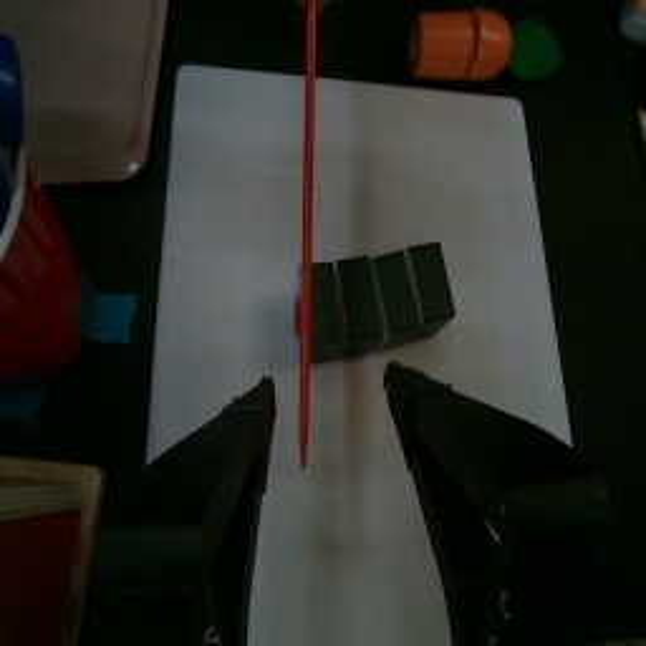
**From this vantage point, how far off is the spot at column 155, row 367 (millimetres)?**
Approximately 242 mm

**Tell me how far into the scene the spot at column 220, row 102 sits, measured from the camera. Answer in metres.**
Approximately 0.28 m

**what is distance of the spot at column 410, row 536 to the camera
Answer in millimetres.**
Approximately 236 mm

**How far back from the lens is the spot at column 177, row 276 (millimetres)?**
Approximately 255 mm

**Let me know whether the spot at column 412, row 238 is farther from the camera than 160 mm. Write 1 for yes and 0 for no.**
1

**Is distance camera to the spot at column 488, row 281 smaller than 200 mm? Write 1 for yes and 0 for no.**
0

